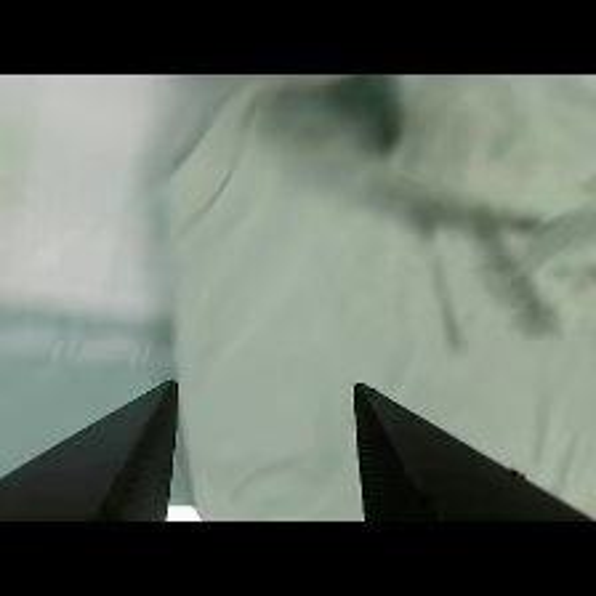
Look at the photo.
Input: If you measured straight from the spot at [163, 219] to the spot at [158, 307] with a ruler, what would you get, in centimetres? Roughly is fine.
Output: 4
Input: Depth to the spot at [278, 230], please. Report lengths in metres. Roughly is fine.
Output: 0.32
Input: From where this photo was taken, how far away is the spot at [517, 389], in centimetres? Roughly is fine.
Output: 46
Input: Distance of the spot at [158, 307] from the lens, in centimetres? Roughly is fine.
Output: 30
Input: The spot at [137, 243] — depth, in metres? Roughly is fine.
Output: 0.28
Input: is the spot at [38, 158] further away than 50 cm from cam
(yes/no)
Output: No
